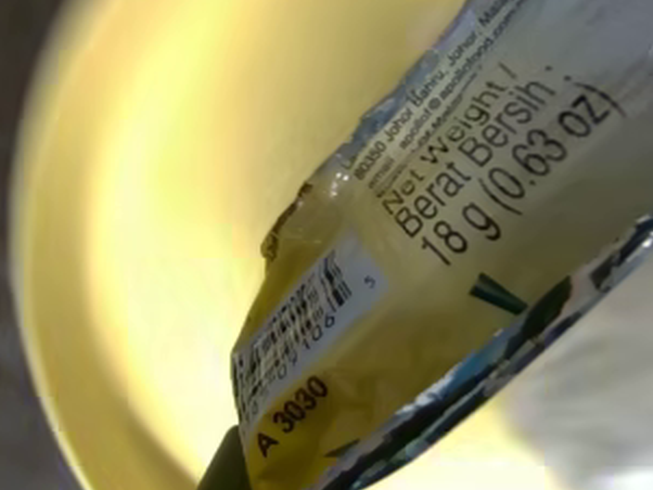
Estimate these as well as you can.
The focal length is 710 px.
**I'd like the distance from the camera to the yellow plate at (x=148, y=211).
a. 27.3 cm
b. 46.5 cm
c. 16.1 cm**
c.

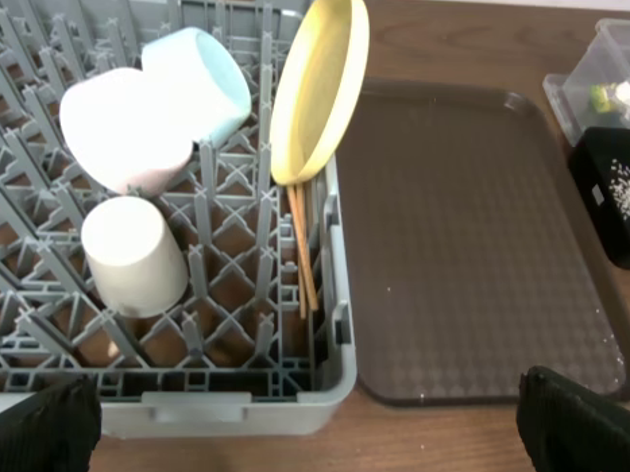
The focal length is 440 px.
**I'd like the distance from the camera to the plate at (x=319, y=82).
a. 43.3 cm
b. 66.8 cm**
a.

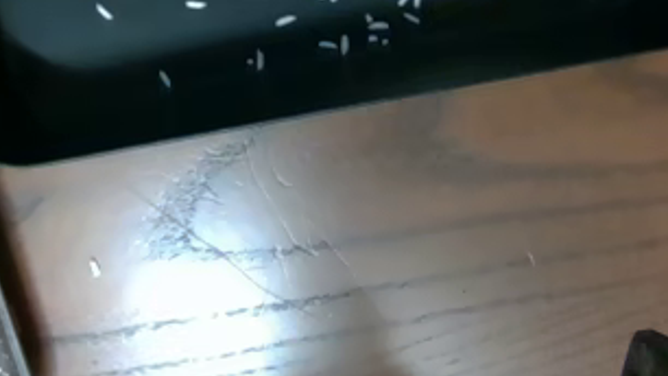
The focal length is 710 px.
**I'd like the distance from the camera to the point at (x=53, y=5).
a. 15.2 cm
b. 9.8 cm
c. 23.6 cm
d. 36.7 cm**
c.

